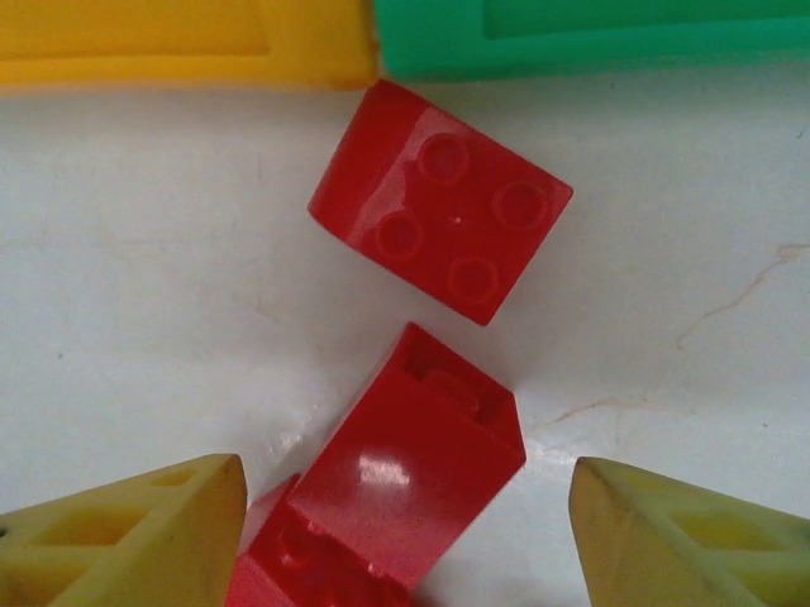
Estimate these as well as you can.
vertically in the picture, does the red lego seen at <434, 201> go down or up to reach the green container seen at <434, 38>?
up
Can you confirm whether the red lego seen at <434, 201> is narrower than 6.1 cm?
Yes
